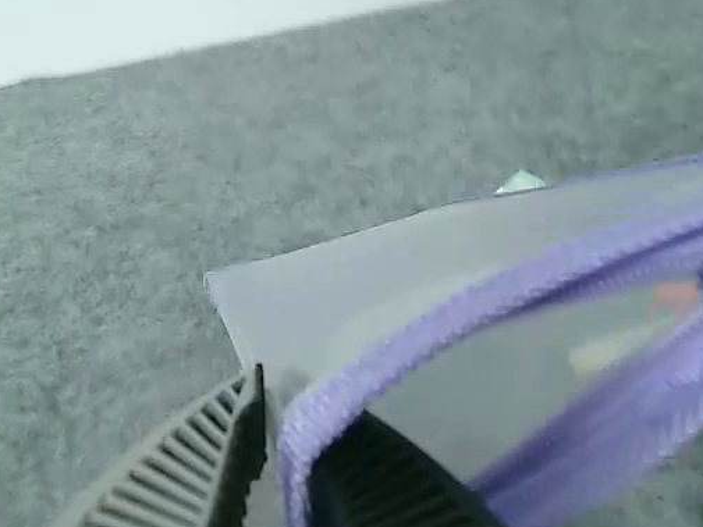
Question: Say the depth of the point at 45,4. In cm, please.
Answer: 41.1 centimetres

Question: Is it the point at 366,435 or the point at 68,163 that's farther from the camera?
Answer: the point at 68,163

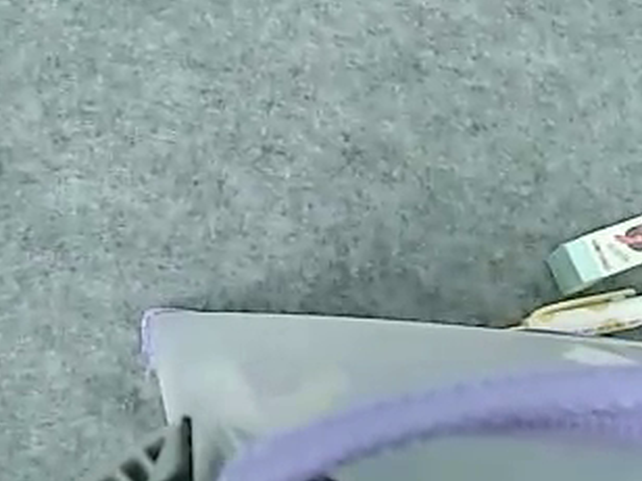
Question: Say the depth of the point at 580,80. In cm, please.
Answer: 37.0 centimetres

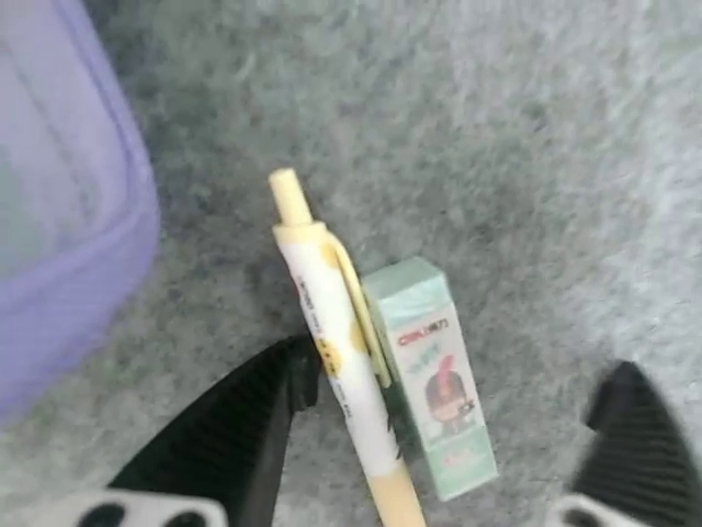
Question: Say the depth of the point at 134,243. In cm, please.
Answer: 10.1 centimetres

